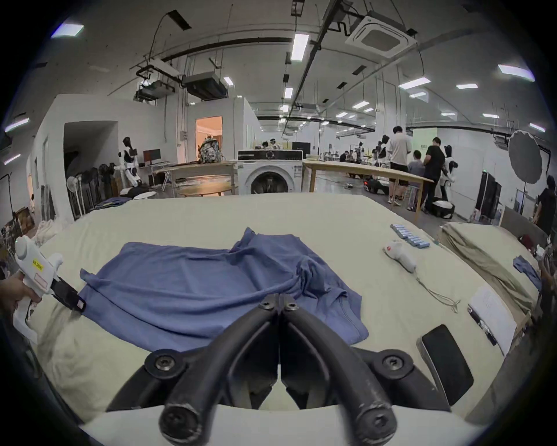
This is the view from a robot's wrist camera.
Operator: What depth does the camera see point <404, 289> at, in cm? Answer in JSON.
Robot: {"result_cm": 27.9}
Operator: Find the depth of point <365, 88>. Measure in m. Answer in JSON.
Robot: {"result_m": 5.171}
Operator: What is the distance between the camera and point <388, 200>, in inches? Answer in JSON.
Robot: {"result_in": 126.1}
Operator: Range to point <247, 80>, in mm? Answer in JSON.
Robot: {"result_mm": 6299}
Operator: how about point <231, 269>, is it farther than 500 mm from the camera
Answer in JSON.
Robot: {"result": false}
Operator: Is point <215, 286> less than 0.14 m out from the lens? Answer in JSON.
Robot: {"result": false}
